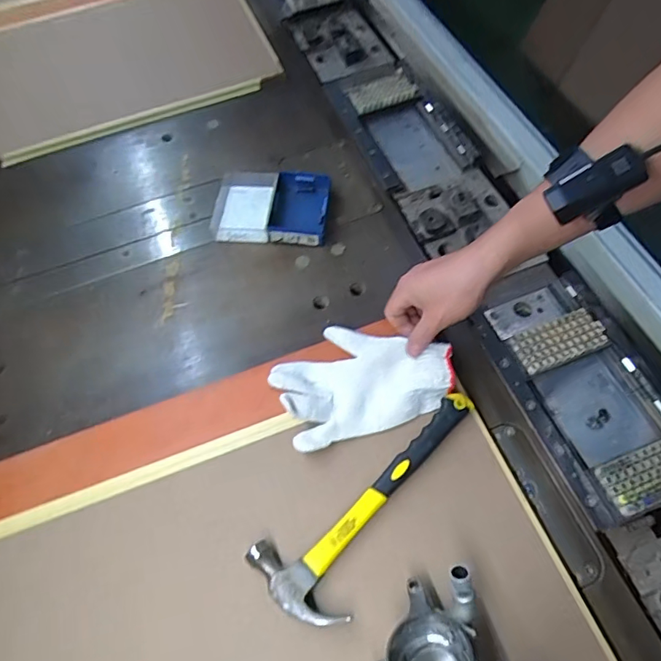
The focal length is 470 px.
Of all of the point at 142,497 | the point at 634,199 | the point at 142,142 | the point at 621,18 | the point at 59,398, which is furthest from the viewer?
the point at 621,18

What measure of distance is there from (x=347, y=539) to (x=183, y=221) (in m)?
0.499

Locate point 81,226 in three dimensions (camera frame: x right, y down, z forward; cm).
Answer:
(-37.3, -15.5, 70.5)

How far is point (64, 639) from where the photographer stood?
0.462 metres

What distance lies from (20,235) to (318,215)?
1.460 ft

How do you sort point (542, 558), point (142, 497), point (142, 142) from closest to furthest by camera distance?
point (542, 558), point (142, 497), point (142, 142)

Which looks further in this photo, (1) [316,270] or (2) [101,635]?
(1) [316,270]

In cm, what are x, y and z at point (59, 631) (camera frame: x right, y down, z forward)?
(-26.7, 29.7, 46.4)

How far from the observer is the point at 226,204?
0.695 meters

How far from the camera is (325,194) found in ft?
2.195

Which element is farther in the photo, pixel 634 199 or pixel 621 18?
pixel 621 18

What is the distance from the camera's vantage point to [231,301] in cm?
62.4

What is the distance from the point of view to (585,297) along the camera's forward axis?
0.586 meters

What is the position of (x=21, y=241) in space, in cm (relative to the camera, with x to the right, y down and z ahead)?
(-45.5, -13.2, 69.4)

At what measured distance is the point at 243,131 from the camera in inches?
30.41

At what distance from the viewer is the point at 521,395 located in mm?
535

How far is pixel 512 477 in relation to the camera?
49.5 cm

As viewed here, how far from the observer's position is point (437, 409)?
516 millimetres

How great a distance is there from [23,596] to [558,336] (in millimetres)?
636

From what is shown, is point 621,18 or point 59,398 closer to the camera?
point 59,398

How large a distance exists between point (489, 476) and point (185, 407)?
1.132 ft

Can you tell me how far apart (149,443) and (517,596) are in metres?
0.404

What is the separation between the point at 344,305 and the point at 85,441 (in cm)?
34.2
